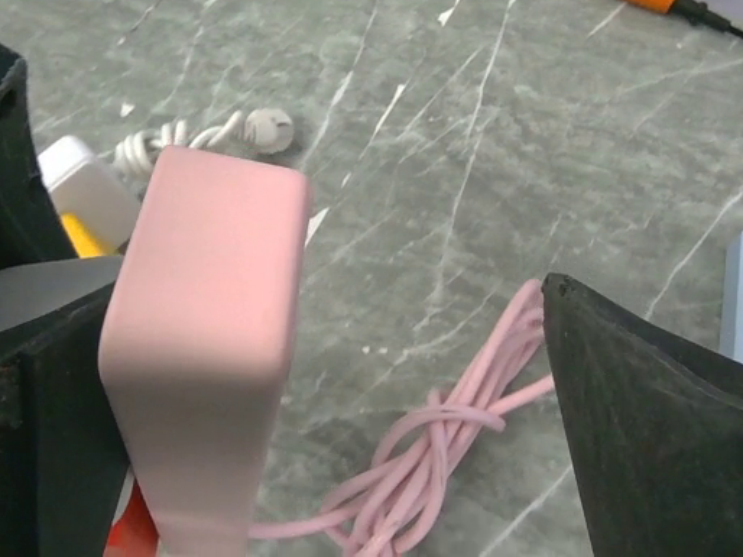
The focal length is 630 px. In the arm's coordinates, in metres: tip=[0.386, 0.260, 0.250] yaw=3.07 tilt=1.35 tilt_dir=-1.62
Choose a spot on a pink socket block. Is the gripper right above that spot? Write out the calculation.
Pink socket block: pixel (198, 326)
Spot straight below the gripper: (354, 285)
Error right in the image ~ -0.014 m
Error up in the image ~ -0.025 m
Image right, in the arm's axes = (cos(yaw), sin(yaw)) = (cos(3.07), sin(3.07)) = (-0.997, 0.072)
Image up, in the arm's axes = (-sin(yaw), cos(yaw)) = (-0.072, -0.997)
Move = error right * image right + error up * image up = -0.014 * (-0.997, 0.072) + (-0.025) * (-0.072, -0.997) = (0.016, 0.024) m
Target = tip + move = (0.386, 0.260) + (0.016, 0.024) = (0.402, 0.284) m
Distance to move = sqrt(0.016**2 + 0.024**2) = 0.029 m
Lined up (within 0.02 m)? 0.029 >= 0.02, so no
